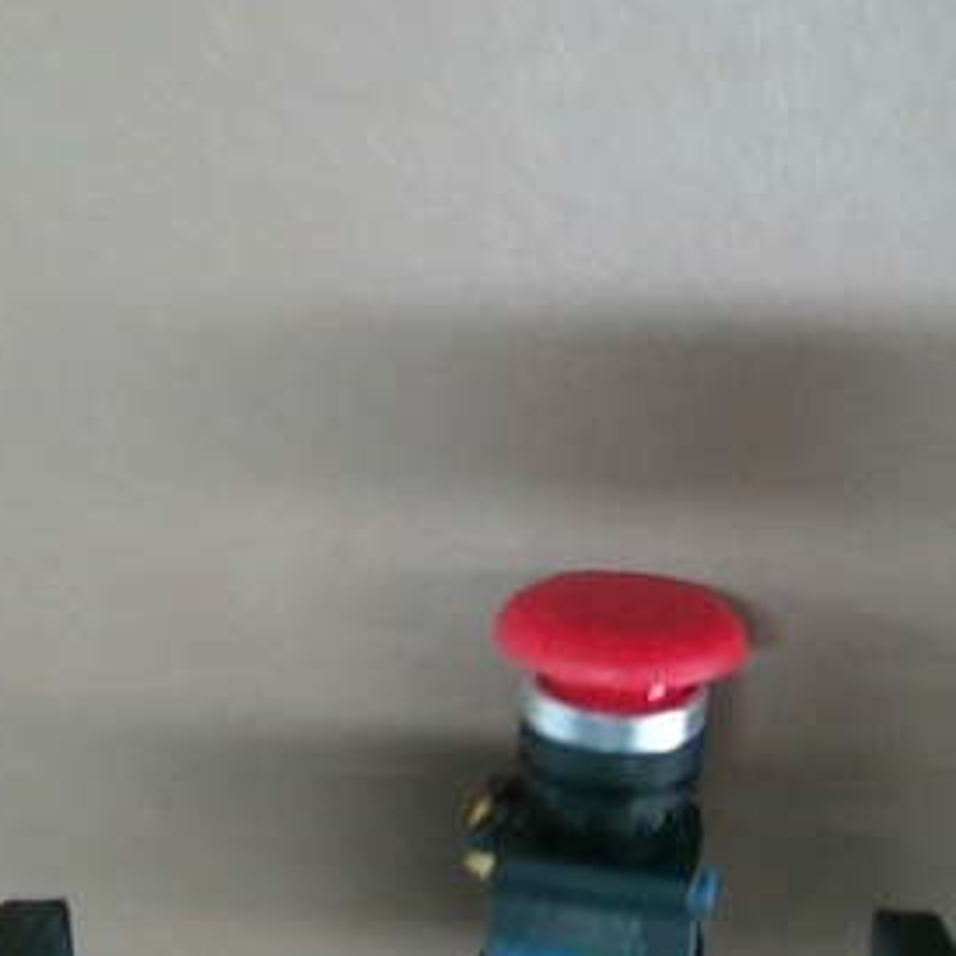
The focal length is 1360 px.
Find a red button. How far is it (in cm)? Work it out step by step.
Pixel: (607, 639)
Endpoints: (499, 642), (747, 642)
Size in the image = 747 - 499 = 248 px
True size ~ 3.8 cm
Depth = focal length * true size / size in the image = 1360 * 3.8 / 248 = 20.8 cm
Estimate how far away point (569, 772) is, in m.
0.203
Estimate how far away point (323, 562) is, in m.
0.234
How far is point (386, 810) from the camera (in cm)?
24.0
